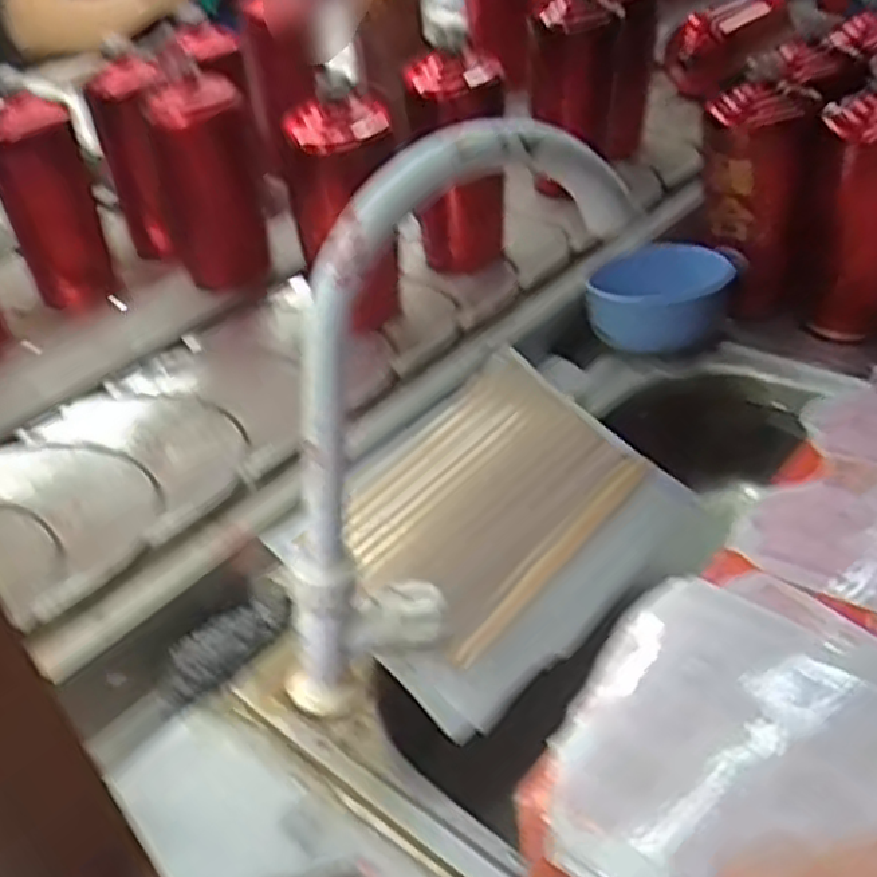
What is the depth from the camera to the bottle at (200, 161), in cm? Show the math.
Opposite edges: (164, 31), (219, 291)
Real size across the line of sight ≈ 21.6 cm
Size in the image = sqrt((219 - 164)^2 + (291 - 31)^2) = 266 px
Focal length ≈ 930 px
Distance = focal length * real size / size in the image = 930 * 21.6 / 266 = 75.5 cm
